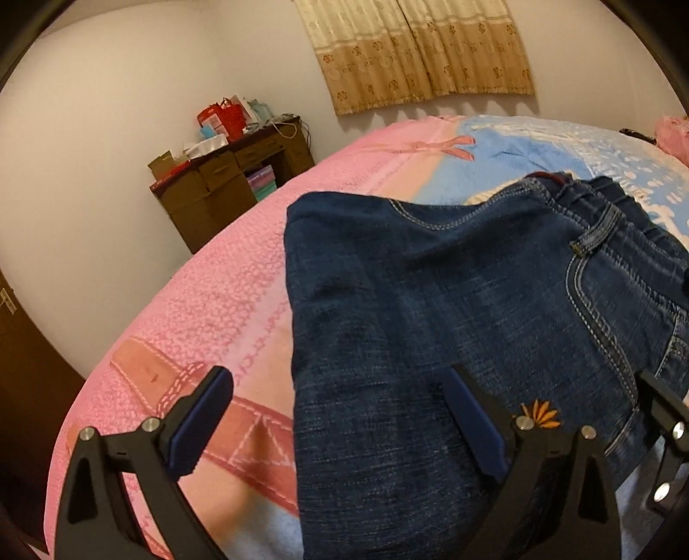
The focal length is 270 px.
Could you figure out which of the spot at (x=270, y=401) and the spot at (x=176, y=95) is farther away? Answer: The spot at (x=176, y=95) is the more distant one.
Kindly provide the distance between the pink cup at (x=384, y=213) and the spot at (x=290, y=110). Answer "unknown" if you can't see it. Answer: unknown
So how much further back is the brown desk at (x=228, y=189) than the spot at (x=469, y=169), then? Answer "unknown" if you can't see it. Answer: The brown desk at (x=228, y=189) is farther by 1.106 meters.
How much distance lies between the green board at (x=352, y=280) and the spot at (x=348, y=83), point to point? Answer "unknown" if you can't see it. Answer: unknown
